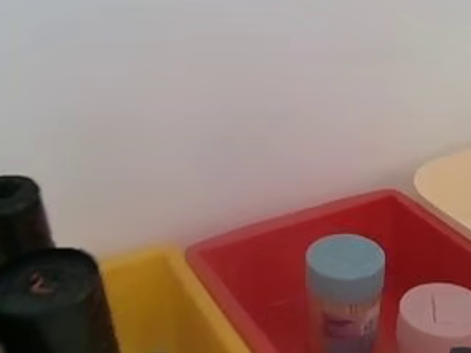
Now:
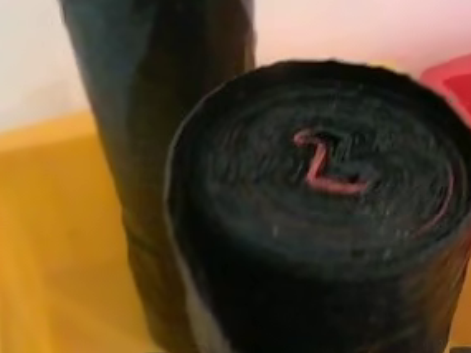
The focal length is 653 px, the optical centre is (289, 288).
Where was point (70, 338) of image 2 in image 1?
out of view
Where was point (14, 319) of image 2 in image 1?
out of view
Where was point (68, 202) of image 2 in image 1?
out of view
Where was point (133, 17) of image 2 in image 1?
out of view
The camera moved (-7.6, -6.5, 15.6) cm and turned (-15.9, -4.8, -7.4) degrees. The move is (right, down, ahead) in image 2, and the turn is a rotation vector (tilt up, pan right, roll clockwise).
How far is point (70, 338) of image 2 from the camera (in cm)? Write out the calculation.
Same point in image 1: out of view, so can't triangulate
Estimated depth: about 26.4 cm
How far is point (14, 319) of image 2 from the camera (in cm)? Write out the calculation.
Same point in image 1: out of view, so can't triangulate
Estimated depth: about 21.3 cm
